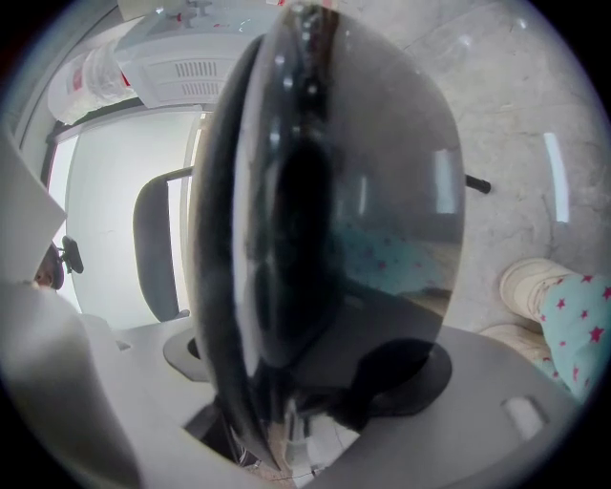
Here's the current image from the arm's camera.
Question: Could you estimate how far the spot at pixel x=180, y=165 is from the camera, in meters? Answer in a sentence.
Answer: Seen from the camera, the spot at pixel x=180, y=165 lies at a depth of 0.626 m.

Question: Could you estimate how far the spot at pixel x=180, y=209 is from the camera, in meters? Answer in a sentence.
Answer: Seen from the camera, the spot at pixel x=180, y=209 lies at a depth of 0.664 m.

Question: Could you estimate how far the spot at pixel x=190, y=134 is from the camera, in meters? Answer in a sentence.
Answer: Seen from the camera, the spot at pixel x=190, y=134 lies at a depth of 0.611 m.

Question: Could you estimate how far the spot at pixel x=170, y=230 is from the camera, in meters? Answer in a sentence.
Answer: Seen from the camera, the spot at pixel x=170, y=230 lies at a depth of 0.654 m.

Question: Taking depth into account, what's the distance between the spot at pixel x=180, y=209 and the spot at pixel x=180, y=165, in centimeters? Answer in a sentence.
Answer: The distance of the spot at pixel x=180, y=209 from the spot at pixel x=180, y=165 is about 26.1 cm.

